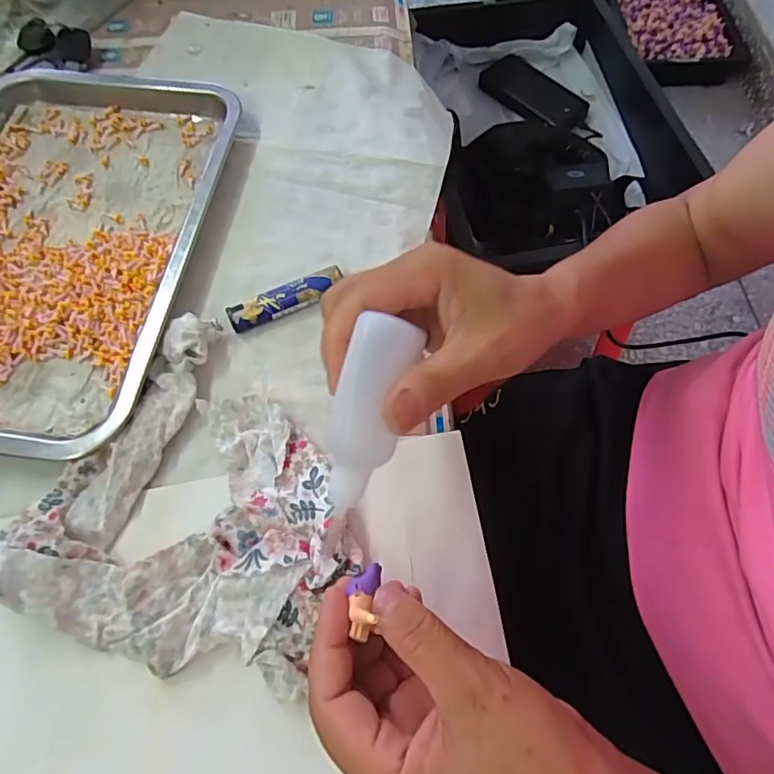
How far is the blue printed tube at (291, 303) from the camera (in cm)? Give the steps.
Opposite edges: (229, 323), (343, 275)
Real size: about 8.4 cm
Size in the image = sqrt((343 - 229)^2 + (323 - 275)^2) = 124 px
Focal length: about 550 px
Depth = focal length * real size / size in the image = 550 * 8.4 / 124 = 37.3 cm
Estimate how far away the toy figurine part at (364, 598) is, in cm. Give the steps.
Opposite edges: (370, 563), (361, 643)
Real size: about 3.7 cm
Size in the image = sqrt((370 - 361)^2 + (643 - 563)^2) = 81 px
Depth = focal length * real size / size in the image = 550 * 3.7 / 81 = 25.1 cm
